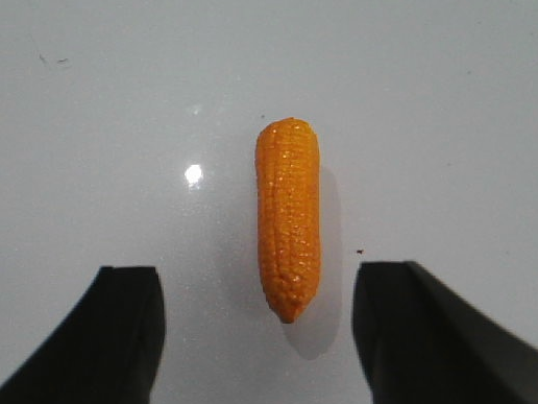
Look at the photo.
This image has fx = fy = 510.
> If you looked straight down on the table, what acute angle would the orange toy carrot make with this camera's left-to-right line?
~90 degrees
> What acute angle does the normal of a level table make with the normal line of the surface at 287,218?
~6 degrees
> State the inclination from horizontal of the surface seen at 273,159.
~20 degrees
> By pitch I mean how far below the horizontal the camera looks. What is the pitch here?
~64 degrees
